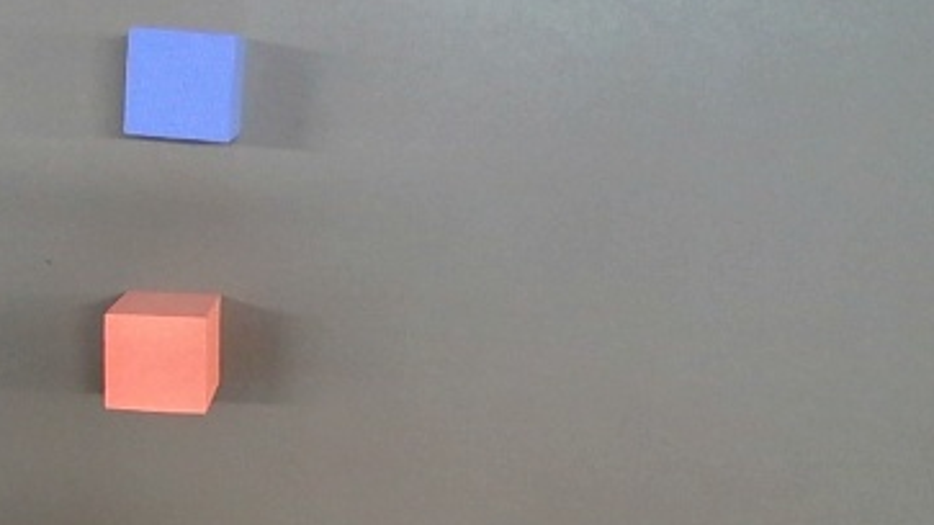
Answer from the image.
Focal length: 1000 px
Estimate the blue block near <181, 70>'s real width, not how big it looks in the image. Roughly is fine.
0.06 m
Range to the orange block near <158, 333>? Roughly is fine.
0.59 m
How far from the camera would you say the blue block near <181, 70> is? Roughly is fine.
0.56 m
